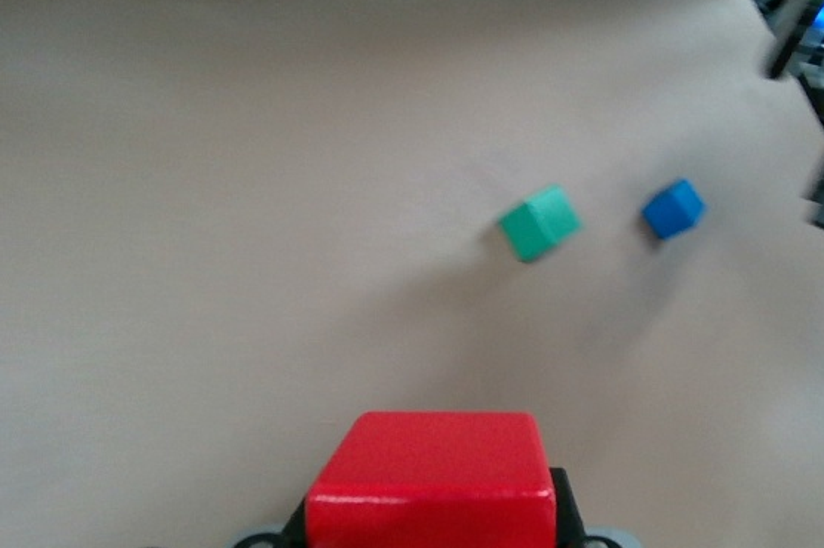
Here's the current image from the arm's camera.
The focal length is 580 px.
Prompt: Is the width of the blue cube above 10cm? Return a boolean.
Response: false

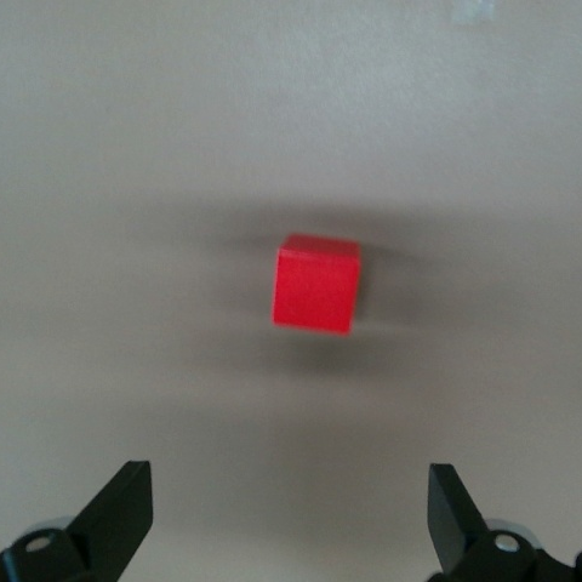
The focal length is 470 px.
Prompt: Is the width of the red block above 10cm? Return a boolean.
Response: false

